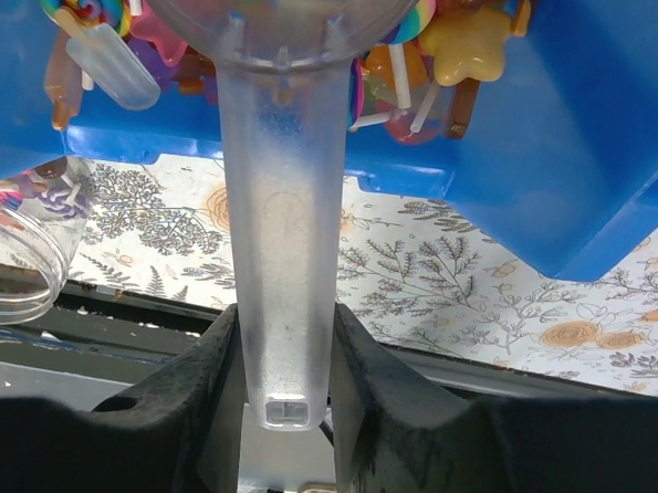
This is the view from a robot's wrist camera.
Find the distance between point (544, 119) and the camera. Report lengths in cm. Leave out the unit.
11.6
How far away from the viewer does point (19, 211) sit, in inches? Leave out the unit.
8.7
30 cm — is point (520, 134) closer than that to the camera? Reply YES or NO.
YES
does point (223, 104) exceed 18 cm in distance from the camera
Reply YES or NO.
NO
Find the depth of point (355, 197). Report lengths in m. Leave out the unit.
0.247
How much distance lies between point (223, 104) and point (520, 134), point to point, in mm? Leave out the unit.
77
